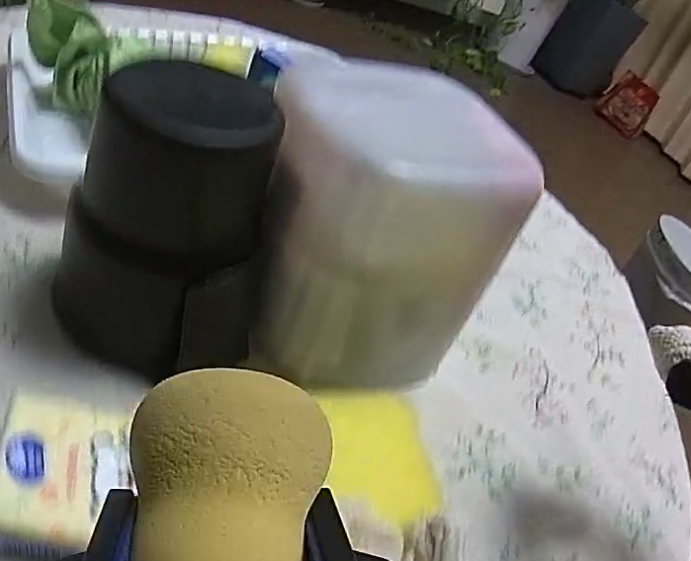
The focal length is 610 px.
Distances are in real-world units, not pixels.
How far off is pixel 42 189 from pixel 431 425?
0.242m

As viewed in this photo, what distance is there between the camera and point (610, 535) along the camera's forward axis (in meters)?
0.292

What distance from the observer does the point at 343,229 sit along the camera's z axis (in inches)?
8.82

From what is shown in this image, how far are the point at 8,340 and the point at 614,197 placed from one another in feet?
7.048

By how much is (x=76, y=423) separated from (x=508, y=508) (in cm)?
20.4

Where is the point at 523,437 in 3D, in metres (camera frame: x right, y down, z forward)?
(0.099, 0.081, 0.315)

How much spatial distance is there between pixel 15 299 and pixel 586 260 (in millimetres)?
427

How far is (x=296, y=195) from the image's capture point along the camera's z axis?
23.1cm

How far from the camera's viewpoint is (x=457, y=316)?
0.919 ft

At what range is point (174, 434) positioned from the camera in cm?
9.8

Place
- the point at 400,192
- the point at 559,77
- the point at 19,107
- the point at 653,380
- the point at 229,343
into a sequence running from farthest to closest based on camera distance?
1. the point at 559,77
2. the point at 653,380
3. the point at 19,107
4. the point at 229,343
5. the point at 400,192

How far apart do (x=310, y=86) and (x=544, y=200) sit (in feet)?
1.180

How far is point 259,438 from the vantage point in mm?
100

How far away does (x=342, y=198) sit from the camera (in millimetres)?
218

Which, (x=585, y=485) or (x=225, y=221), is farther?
(x=585, y=485)

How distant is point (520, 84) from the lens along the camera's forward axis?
2481 mm

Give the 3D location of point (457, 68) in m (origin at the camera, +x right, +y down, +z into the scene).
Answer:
(0.453, -0.812, 2.235)

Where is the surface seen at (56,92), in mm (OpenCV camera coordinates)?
(-179, -127, 350)

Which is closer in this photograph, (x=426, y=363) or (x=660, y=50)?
(x=426, y=363)

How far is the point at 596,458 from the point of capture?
32.8cm

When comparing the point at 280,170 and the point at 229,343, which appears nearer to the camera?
the point at 280,170

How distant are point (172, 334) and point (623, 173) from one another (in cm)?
243.1

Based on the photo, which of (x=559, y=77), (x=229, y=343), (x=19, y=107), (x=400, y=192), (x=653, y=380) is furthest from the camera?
(x=559, y=77)
